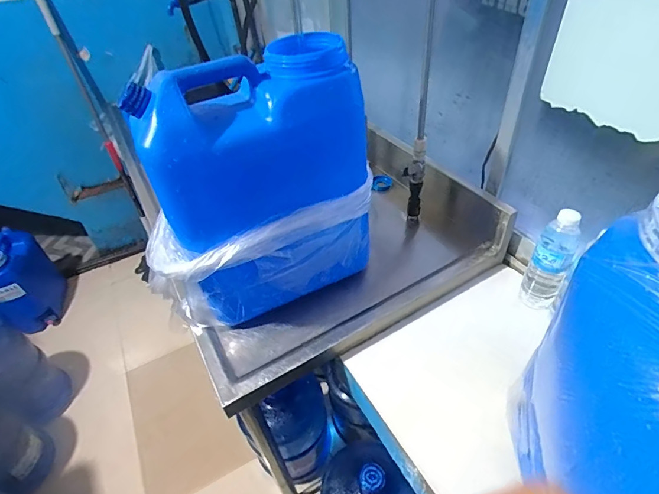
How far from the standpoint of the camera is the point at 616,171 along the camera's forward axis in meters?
0.582

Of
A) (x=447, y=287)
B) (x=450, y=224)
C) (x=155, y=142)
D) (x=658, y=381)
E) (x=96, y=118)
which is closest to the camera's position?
(x=658, y=381)

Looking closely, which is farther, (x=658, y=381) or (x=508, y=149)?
(x=508, y=149)

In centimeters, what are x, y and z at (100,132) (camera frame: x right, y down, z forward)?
(-109.2, -54.5, 185.7)

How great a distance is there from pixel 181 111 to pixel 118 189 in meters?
1.981

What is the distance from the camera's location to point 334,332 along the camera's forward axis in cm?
69.5

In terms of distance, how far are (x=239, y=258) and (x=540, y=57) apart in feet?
1.864

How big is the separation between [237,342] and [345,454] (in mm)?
531

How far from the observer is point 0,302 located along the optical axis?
1810mm

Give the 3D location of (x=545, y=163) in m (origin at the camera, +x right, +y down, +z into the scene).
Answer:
(0.384, -0.148, 0.692)

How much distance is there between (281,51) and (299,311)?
439mm

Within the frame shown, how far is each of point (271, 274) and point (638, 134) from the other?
0.573 m

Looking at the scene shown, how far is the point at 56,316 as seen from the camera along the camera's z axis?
6.535ft

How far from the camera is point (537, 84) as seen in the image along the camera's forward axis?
640 mm

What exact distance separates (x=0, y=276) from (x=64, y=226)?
674mm

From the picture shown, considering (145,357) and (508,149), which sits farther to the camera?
(145,357)

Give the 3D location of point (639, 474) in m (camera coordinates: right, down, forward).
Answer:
(0.217, 0.159, 0.272)

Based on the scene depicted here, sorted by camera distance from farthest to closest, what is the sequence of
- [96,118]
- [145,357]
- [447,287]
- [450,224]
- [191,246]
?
[145,357]
[96,118]
[450,224]
[447,287]
[191,246]

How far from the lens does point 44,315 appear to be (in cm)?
197.9

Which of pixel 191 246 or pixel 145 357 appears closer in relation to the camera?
pixel 191 246

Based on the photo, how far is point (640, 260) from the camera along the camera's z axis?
0.296m

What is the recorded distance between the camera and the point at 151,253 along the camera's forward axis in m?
0.643

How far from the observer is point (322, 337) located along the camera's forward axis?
2.261ft
